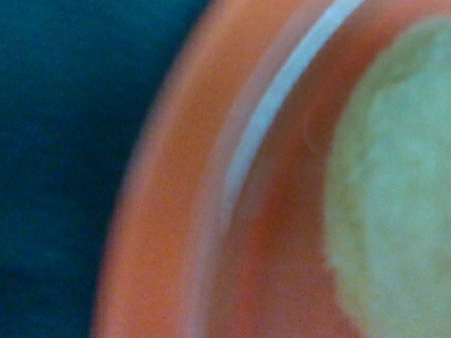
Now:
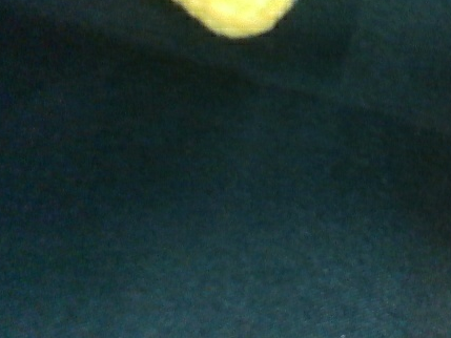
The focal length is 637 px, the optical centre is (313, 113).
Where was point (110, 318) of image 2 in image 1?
out of view
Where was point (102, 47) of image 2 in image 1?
out of view
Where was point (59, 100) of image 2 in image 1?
out of view
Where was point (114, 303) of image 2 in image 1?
out of view
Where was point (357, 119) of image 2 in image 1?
out of view
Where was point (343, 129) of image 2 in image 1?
out of view
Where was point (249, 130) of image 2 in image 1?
out of view
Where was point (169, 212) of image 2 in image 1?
out of view
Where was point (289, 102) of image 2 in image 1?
out of view
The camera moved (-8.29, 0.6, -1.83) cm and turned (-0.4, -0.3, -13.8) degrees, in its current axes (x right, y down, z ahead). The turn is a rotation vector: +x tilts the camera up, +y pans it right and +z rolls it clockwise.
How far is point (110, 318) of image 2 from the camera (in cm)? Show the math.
In image 1: out of view, so can't triangulate
Estimated depth ~ 12.8 cm
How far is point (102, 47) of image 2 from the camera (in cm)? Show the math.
In image 1: out of view, so can't triangulate
Estimated depth ~ 12.9 cm
